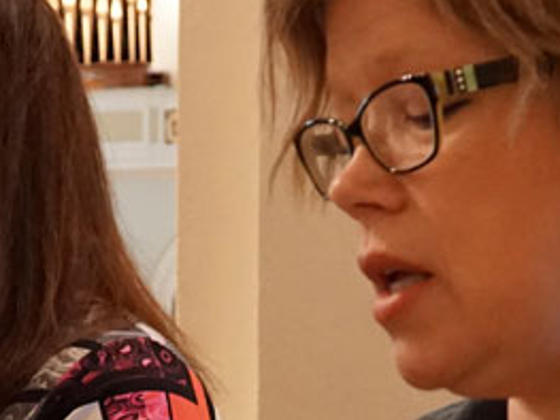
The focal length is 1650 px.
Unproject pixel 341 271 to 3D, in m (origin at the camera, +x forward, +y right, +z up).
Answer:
(2.52, 0.09, -0.09)

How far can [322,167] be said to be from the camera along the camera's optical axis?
1.22m

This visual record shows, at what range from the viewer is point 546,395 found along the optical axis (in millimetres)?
1081

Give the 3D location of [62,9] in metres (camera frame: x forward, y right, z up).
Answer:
(18.71, -2.47, 2.28)

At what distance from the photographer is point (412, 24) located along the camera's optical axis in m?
1.07

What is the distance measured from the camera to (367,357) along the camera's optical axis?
8.22 feet

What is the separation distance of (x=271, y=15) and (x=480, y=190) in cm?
24

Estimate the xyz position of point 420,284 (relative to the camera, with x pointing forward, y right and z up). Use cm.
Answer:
(106, 9, -5)

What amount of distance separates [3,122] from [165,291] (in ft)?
58.6

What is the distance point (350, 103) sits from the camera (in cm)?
112

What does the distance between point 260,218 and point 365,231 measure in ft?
4.72

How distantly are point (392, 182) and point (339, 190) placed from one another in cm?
4

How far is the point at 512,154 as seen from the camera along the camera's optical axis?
1036mm

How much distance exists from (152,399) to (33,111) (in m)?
0.39

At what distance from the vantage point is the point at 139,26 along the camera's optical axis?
1892 centimetres

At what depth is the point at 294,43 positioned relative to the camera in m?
1.20

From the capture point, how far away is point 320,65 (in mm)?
1209

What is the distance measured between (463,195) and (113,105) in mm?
17371
